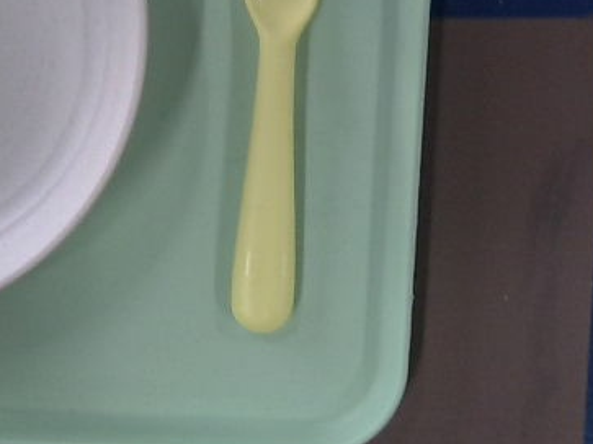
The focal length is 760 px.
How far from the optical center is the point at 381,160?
266 millimetres

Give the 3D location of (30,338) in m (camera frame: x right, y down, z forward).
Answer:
(-0.097, 0.042, 0.275)

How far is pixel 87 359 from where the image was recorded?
27.6 centimetres

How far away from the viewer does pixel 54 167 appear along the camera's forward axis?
264 millimetres

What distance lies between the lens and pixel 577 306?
27.1 centimetres

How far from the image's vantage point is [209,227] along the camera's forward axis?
270 mm

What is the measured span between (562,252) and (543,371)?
4.4 centimetres

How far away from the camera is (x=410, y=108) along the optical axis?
0.262 m

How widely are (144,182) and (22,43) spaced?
6.2 cm

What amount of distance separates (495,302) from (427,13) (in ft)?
0.343

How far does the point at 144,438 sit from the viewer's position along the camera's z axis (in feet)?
0.899

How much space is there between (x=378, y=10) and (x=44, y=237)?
13.8cm

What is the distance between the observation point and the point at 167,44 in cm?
26.1

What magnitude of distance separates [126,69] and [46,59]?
0.028 metres

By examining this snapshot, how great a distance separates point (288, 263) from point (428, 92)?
0.077 metres

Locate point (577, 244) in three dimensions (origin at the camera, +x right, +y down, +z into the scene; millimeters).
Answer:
(100, 8, 268)

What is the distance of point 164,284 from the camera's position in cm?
27.3

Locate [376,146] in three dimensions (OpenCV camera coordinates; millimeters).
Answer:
(28, -27, 265)
